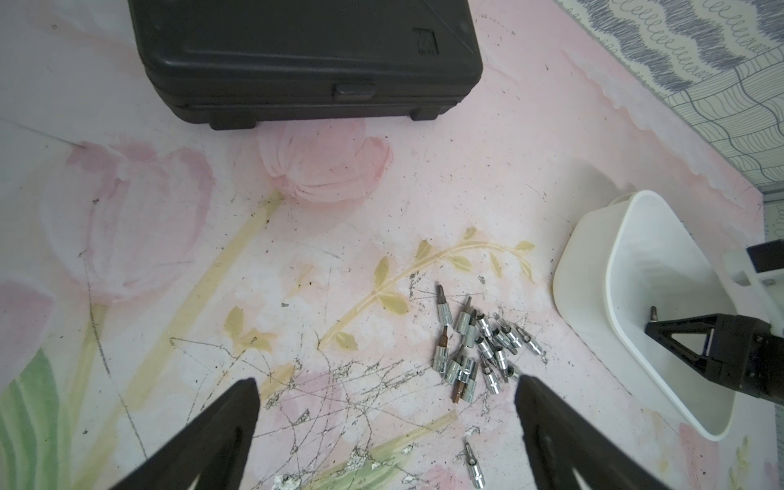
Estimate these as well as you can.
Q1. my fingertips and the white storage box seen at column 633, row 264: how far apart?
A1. 422 millimeters

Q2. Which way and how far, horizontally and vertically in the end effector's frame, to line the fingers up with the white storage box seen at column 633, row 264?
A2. 326 millimeters to the right and 104 millimeters down

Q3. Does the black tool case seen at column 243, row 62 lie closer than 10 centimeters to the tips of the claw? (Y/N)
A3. N

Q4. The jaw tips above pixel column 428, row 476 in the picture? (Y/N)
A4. Y

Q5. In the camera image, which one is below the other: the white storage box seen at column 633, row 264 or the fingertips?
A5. the fingertips

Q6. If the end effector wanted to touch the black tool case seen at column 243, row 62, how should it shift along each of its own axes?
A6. 79 millimeters to the left, 101 millimeters up and 115 millimeters forward

